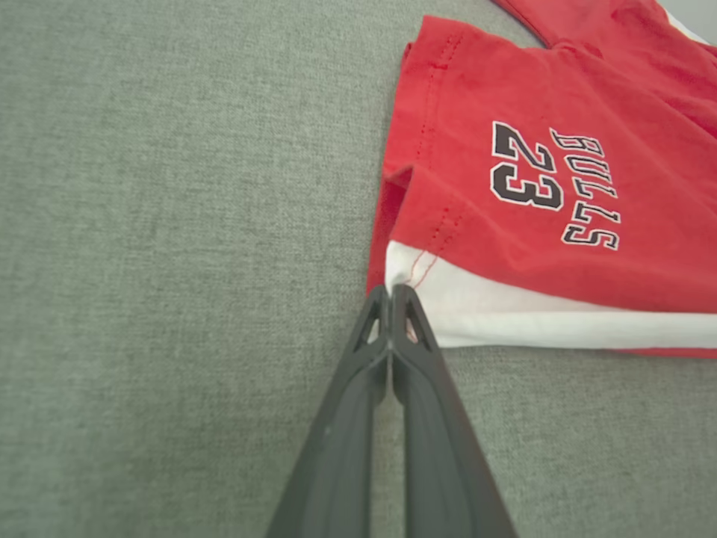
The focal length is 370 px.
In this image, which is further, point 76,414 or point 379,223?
point 379,223

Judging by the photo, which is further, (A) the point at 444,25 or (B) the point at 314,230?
(A) the point at 444,25

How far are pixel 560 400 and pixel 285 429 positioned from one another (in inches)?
3.26

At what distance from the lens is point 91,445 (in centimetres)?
8.5

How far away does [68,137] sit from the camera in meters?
0.107

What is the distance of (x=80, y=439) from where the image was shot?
0.084m

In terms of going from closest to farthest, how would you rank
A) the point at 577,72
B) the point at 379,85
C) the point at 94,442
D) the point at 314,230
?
1. the point at 94,442
2. the point at 314,230
3. the point at 379,85
4. the point at 577,72

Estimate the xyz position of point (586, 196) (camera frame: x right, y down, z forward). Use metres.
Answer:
(0.091, -0.029, 0.140)

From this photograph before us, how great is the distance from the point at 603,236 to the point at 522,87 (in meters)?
0.074

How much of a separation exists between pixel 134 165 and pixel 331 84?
73 mm

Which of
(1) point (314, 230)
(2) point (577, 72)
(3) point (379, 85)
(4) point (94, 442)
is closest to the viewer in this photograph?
(4) point (94, 442)

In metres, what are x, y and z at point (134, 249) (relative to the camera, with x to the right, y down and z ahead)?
(-0.059, -0.005, 0.099)

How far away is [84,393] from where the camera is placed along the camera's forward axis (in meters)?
0.087

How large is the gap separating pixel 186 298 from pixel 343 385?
52mm

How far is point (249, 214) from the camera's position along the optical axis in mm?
109

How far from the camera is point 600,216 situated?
0.456ft

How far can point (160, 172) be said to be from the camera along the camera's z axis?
10.8 centimetres

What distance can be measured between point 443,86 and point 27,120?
13.9cm

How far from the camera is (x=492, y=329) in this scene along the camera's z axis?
0.365 ft

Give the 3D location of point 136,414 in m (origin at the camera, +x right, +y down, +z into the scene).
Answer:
(-0.051, 0.034, 0.088)

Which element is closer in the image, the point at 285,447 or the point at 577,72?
the point at 285,447

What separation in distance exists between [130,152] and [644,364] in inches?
7.09

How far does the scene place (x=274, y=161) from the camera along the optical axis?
4.62 inches
